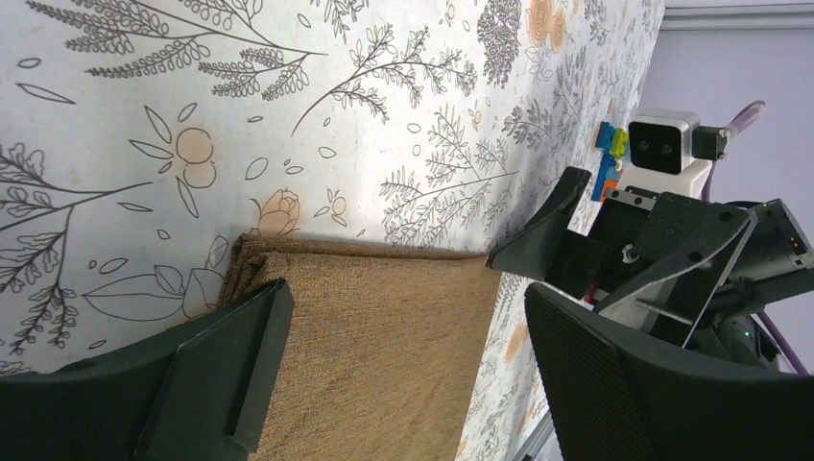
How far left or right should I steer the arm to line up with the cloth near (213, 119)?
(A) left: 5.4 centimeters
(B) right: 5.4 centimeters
(A)
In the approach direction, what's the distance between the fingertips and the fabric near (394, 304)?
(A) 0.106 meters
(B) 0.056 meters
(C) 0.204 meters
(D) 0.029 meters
(D)
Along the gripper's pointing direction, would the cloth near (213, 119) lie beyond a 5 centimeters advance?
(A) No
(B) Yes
(A)
